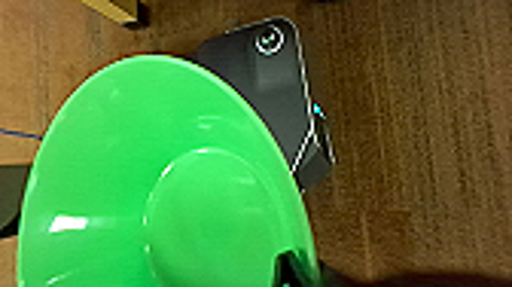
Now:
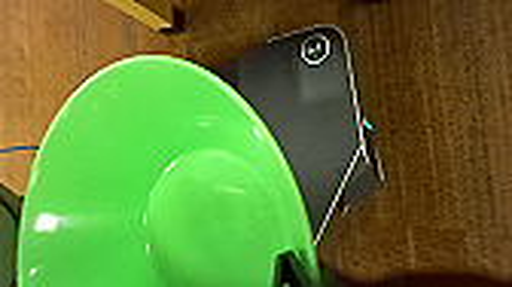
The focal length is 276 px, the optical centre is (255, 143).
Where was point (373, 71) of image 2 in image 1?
[328, 66]
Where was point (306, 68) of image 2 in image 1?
[261, 59]
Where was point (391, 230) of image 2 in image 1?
[347, 215]
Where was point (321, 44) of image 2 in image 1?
[274, 35]
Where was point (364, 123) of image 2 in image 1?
[315, 111]
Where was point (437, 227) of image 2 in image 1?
[386, 210]
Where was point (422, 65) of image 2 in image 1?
[371, 60]
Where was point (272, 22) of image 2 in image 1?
[235, 19]
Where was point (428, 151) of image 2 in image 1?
[377, 139]
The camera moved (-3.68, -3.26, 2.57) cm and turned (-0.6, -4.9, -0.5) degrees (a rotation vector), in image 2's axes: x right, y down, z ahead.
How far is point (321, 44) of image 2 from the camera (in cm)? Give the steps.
Same point in image 1: (274, 35)
Lens distortion: small
With the camera's turn undone = (274, 35) rotated by (0.6, 4.9, 0.5) degrees = (299, 31)
Disparity in x = 299 - 321 = -22 px
Pixels from centre = 299 - 255 = 44 px
Depth = (focal length * move right - pixels from centre * move ahead) / disparity = (276 * (-3.68) - 44 * 2.57) / (-22) = (-1015.68 - 113.08) / (-22) = -1128.76 / (-22) = 51.3 cm
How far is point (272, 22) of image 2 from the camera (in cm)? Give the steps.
Same point in image 1: (235, 19)
Lens distortion: small
With the camera's turn undone = (235, 19) rotated by (0.6, 4.9, 0.5) degrees = (260, 16)
Disparity in x = 260 - 272 = -12 px
Pixels from centre = 260 - 255 = 5 px
Depth = (focal length * move right - pixels from centre * move ahead) / disparity = (276 * (-3.68) - 5 * 2.57) / (-12) = (-1015.68 - 12.85) / (-12) = -1028.53 / (-12) = 85.7 cm
